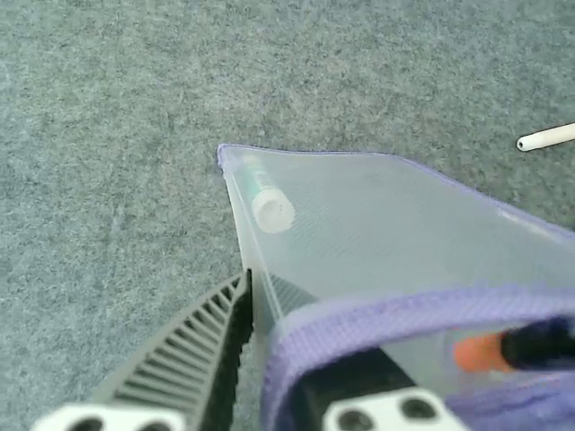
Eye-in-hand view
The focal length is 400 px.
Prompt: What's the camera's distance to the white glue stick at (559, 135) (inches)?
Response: 12.3 inches

